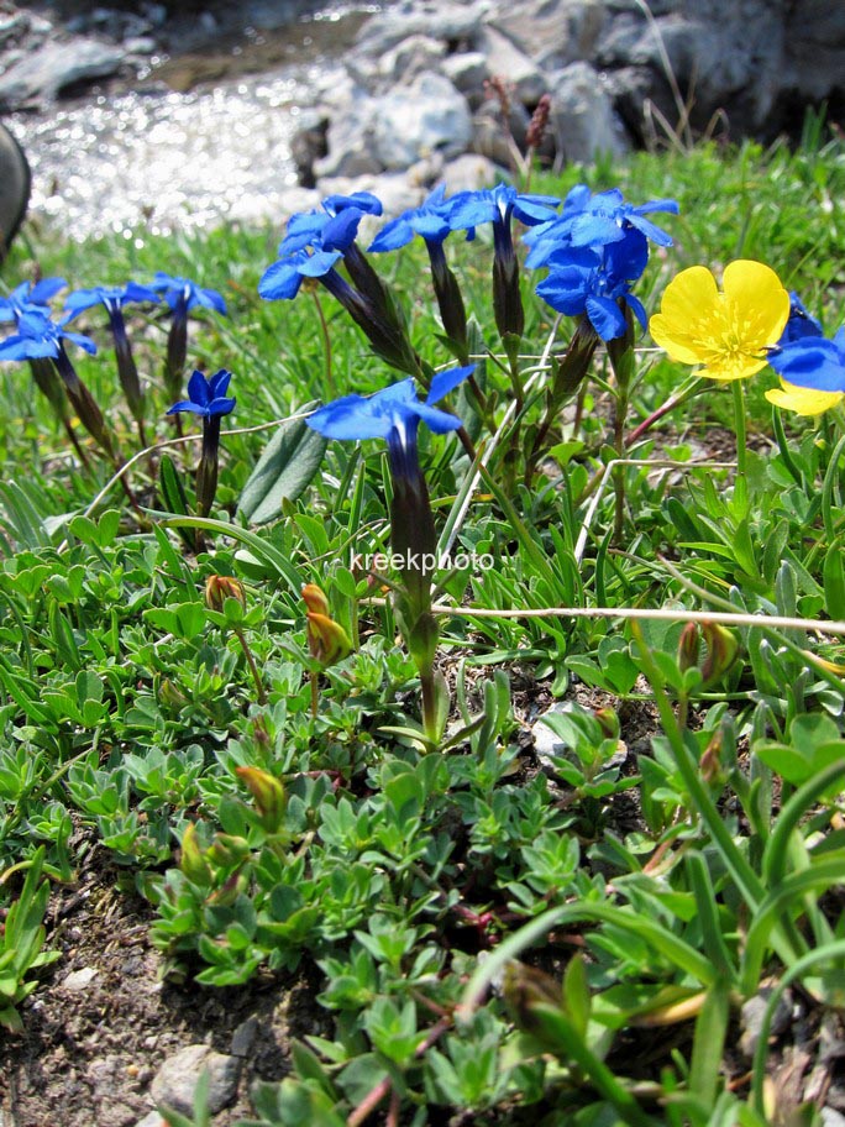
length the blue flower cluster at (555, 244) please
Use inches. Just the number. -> 2.9
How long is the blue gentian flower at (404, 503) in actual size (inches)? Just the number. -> 2.3
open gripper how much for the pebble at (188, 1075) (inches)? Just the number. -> 0.6
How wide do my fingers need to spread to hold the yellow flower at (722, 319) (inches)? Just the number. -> 1.0
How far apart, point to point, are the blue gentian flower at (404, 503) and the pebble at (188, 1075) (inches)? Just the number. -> 3.9
